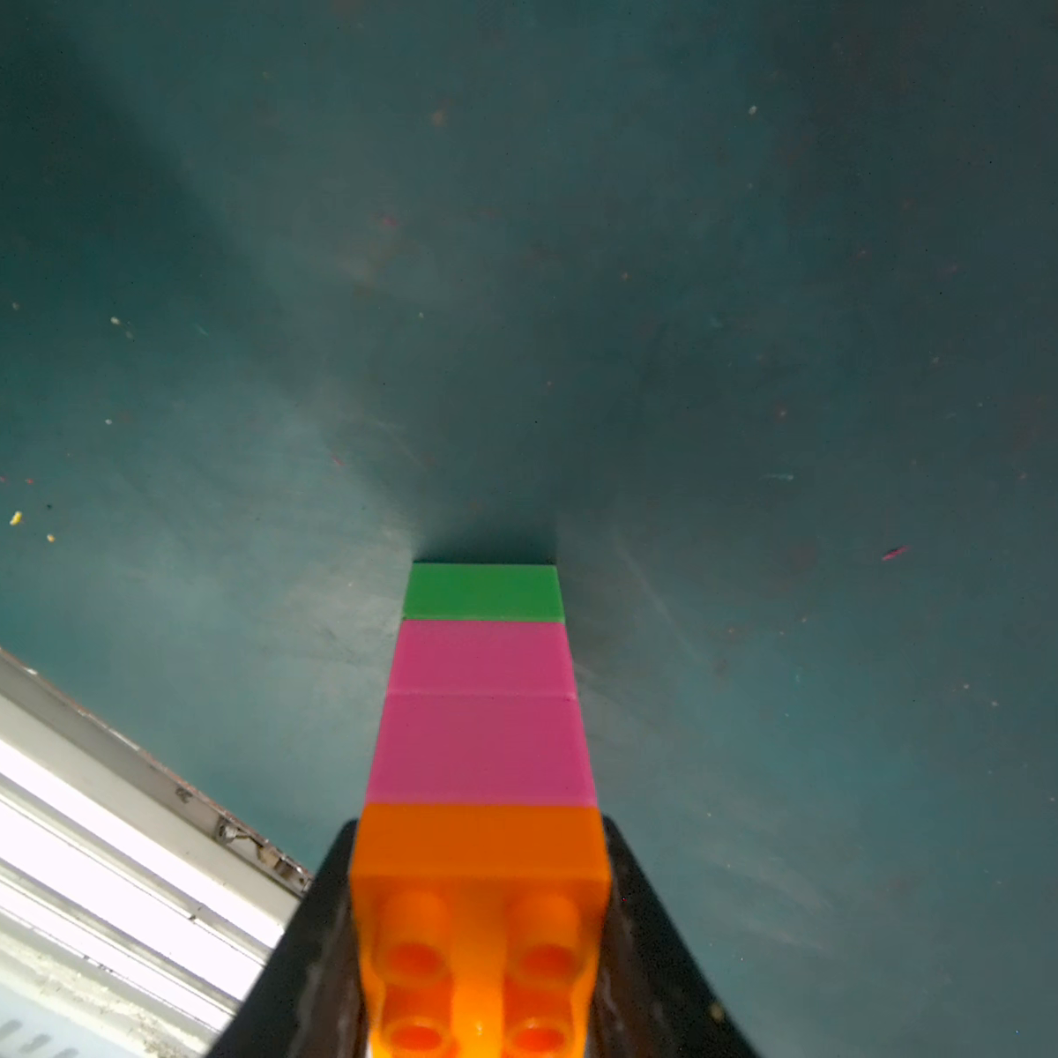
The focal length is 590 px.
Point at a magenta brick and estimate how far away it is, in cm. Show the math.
Position in the image: (463, 747)
Endpoints: (376, 748), (586, 750)
Size in the image = sqrt((586 - 376)**2 + (750 - 748)**2) = 210 px
Physical size ~ 2.9 cm
Distance from the camera = focal length * physical size / size in the image = 590 * 2.9 / 210 = 8.1 cm
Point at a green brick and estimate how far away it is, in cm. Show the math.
Position in the image: (451, 592)
Endpoints: (407, 590), (560, 593)
Size in the image = sqrt((560 - 407)**2 + (593 - 590)**2) = 153 px
Physical size ~ 3.0 cm
Distance from the camera = focal length * physical size / size in the image = 590 * 3.0 / 153 = 11.6 cm
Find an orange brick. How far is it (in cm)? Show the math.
Position in the image: (475, 883)
Endpoints: (357, 931), (599, 931)
Size in the image = 599 - 357 = 242 px
Physical size ~ 2.8 cm
Distance from the camera = focal length * physical size / size in the image = 590 * 2.8 / 242 = 6.8 cm
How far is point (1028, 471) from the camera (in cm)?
11.9
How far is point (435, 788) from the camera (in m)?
0.077
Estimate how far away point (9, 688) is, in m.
0.153
